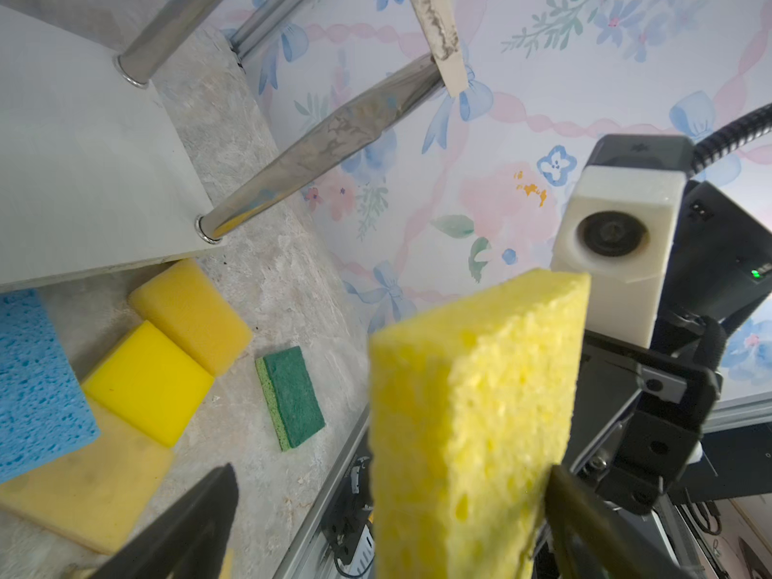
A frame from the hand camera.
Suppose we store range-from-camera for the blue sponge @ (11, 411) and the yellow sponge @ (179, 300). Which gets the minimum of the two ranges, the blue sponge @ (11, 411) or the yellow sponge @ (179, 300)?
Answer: the blue sponge
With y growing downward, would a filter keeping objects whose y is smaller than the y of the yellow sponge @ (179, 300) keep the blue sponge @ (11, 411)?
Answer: no
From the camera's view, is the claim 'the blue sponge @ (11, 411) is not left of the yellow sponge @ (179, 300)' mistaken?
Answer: yes
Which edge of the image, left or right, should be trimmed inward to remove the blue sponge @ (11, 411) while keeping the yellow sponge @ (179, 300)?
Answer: left
